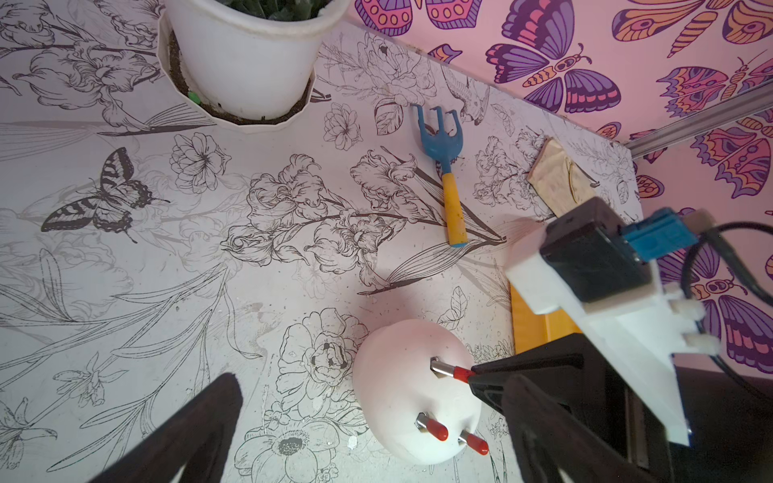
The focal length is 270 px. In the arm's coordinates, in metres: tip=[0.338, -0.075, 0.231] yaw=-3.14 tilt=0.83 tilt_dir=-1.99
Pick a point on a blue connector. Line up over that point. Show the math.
Blue connector: at (658, 235)
Spot straight below the gripper: (291, 341)
Gap right in the image: about 0.094 m
Gap up in the image: about 0.050 m
Image right, in the arm's axes = (cos(yaw), sin(yaw)) = (cos(-3.14), sin(-3.14)) = (-1.000, -0.002)
Image up, in the arm's axes = (-sin(yaw), cos(yaw)) = (0.002, -1.000)
Move = gap right * image right + gap up * image up = 0.094 * (-1.000, -0.002) + 0.050 * (0.002, -1.000) = (-0.094, -0.050) m
Goal = tip + move = (0.338, -0.075) + (-0.094, -0.050) = (0.244, -0.125) m
Distance to move = sqrt((-0.094)^2 + (-0.050)^2) = 0.106 m
Lined up before moving (within 0.02 m)? 0.106 >= 0.02, so no
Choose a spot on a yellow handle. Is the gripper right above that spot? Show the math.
Yellow handle: at (455, 217)
Spot straight below the gripper: (291, 341)
Gap right in the image: about 0.211 m
Gap up in the image: about 0.151 m
Image right, in the arm's axes = (cos(yaw), sin(yaw)) = (cos(-3.14), sin(-3.14)) = (-1.000, -0.002)
Image up, in the arm's axes = (-sin(yaw), cos(yaw)) = (0.002, -1.000)
Move = gap right * image right + gap up * image up = 0.211 * (-1.000, -0.002) + 0.151 * (0.002, -1.000) = (-0.211, -0.151) m
Goal = tip + move = (0.338, -0.075) + (-0.211, -0.151) = (0.127, -0.226) m
Distance to move = sqrt((-0.211)^2 + (-0.151)^2) = 0.259 m
Lined up (within 0.02 m)? 0.259 >= 0.02, so no
